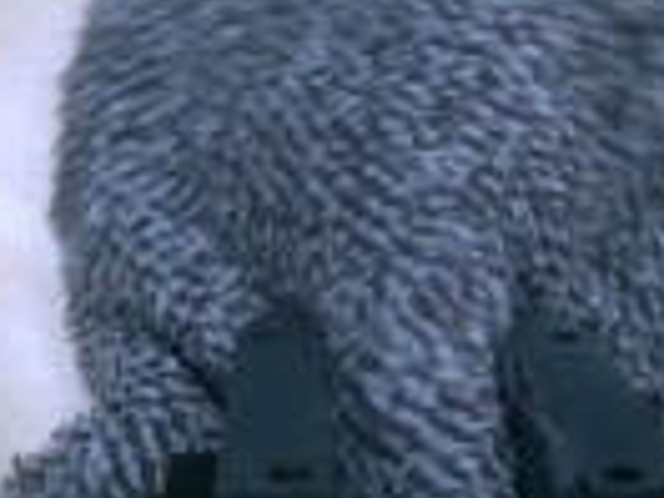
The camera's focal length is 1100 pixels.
Comparing the spot at pixel (329, 440) with the spot at pixel (158, 223), the nearer to the camera is the spot at pixel (329, 440).
Of the grey knitted pouch at (606, 52) and the spot at pixel (42, 173), the lower depth value goes to the grey knitted pouch at (606, 52).
A straight line from the spot at pixel (158, 223) to the spot at pixel (641, 57) would be 2.0 in long.
Measured from the camera, the spot at pixel (641, 57) is 4.5 in away.
